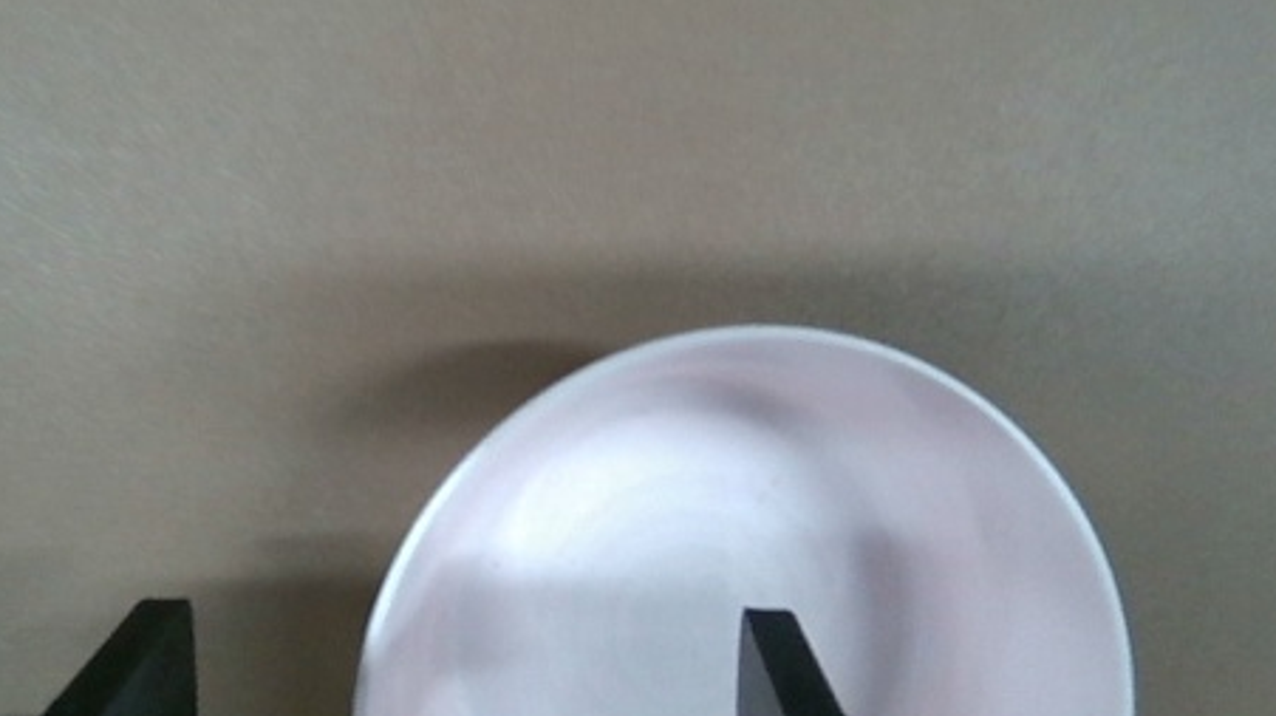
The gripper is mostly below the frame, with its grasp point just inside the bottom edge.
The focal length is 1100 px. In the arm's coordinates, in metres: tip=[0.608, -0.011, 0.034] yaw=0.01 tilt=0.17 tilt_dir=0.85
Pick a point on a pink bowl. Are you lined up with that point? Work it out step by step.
Pink bowl: pixel (867, 516)
Where the gripper would land: (458, 627)
Error right in the picture ≈ 0.076 m
Error up in the picture ≈ 0.017 m
Picture right, in the arm's axes = (cos(yaw), sin(yaw)) = (cos(0.01), sin(0.01)) = (1.000, 0.010)
Picture up, in the arm's axes = (-sin(yaw), cos(yaw)) = (-0.010, 1.000)
Move = error right * picture right + error up * picture up = 0.076 * (1.000, 0.010) + 0.017 * (-0.010, 1.000) = (0.076, 0.018) m
Target = tip + move = (0.608, -0.011) + (0.076, 0.018) = (0.684, 0.007) m
Length of the move = sqrt(0.076^2 + 0.018^2) = 0.078 m
Lined up (within 0.02 m)? 0.078 >= 0.02, so no
